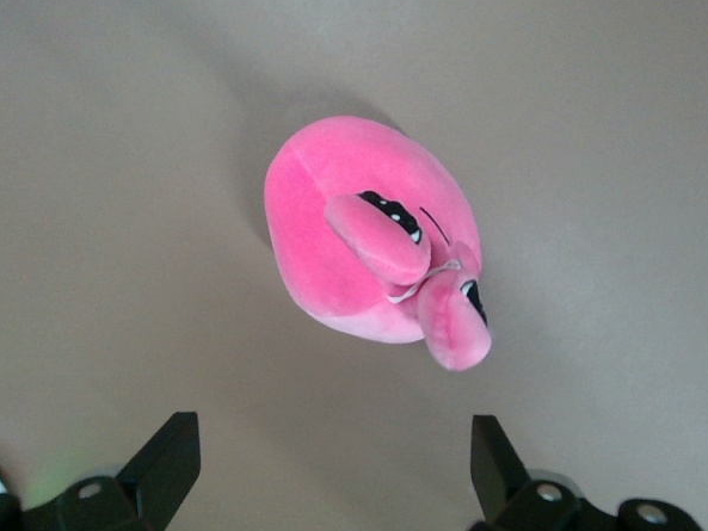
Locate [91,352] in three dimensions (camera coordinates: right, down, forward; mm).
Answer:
(-276, 92, 489)

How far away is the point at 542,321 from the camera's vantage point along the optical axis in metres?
0.463

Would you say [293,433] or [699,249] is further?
[293,433]

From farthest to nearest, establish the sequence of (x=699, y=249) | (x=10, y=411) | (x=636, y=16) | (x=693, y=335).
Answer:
(x=10, y=411) > (x=693, y=335) > (x=699, y=249) > (x=636, y=16)

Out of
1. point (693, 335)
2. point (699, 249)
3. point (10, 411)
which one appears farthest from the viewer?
point (10, 411)

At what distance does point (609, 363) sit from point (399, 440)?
0.240 metres

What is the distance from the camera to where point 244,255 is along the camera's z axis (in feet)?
1.469

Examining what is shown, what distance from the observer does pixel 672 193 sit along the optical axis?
1.371ft

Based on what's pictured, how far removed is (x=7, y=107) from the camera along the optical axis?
41.2cm

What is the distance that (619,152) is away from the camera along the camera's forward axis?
408mm

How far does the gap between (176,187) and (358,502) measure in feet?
1.336

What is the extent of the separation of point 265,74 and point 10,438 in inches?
19.56

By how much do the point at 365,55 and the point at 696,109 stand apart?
29.1 cm

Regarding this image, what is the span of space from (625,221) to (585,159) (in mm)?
74

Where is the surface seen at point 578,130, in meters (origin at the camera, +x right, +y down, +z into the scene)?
(0.198, -0.119, 0.402)

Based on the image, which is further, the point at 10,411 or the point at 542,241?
the point at 10,411

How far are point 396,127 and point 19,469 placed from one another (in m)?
0.573

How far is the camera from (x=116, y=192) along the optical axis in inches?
17.00

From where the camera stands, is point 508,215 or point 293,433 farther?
point 293,433

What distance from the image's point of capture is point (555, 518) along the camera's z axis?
0.312 feet

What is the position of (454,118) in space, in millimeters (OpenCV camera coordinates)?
(87, -128, 401)

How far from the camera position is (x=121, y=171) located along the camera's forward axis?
1.395 feet

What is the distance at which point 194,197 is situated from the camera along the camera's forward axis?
43.0cm
